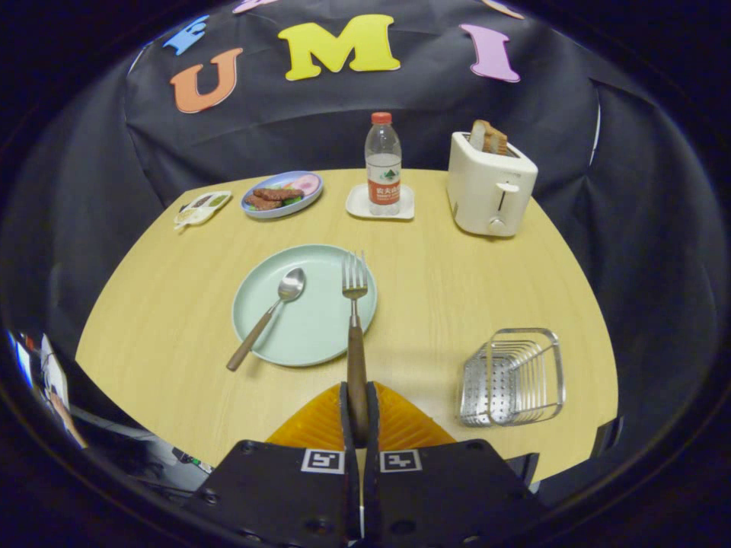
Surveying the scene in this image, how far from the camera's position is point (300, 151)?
0.699m

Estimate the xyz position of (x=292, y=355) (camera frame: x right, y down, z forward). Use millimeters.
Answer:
(-95, 120, 293)

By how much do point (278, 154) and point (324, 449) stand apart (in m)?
0.886

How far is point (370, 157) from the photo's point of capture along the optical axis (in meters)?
0.377

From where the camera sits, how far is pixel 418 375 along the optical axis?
26.9 centimetres

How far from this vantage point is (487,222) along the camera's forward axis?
38.9cm

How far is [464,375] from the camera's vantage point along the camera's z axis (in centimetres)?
25.2

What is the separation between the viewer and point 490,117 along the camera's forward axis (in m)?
0.525

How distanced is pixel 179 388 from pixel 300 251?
333 millimetres

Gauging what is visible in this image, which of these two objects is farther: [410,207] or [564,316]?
[410,207]

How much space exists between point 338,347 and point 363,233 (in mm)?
253

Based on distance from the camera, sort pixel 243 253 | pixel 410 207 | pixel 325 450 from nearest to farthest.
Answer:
pixel 325 450
pixel 243 253
pixel 410 207

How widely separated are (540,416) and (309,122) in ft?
3.116

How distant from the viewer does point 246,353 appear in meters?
0.257

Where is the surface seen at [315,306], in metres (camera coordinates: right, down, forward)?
(-0.072, 0.053, 0.347)

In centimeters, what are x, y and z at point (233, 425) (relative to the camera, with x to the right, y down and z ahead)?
(-17.1, 22.4, 22.0)

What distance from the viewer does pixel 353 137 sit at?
25.70 inches

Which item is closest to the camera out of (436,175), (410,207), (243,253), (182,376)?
(182,376)

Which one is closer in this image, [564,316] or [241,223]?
[564,316]

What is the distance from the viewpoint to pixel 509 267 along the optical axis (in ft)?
1.216

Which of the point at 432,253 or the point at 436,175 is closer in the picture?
the point at 432,253

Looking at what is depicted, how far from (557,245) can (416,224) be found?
1.024ft

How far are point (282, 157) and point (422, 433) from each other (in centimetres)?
88.7
